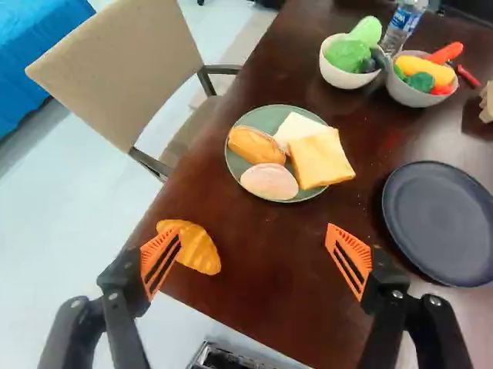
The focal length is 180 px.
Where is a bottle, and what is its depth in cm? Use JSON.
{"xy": [410, 11], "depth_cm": 42.6}
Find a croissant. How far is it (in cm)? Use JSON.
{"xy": [199, 255], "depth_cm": 31.0}
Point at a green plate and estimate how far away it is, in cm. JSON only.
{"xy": [264, 118], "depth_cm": 45.5}
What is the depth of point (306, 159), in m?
0.380
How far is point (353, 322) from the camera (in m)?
0.303
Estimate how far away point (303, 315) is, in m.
0.308
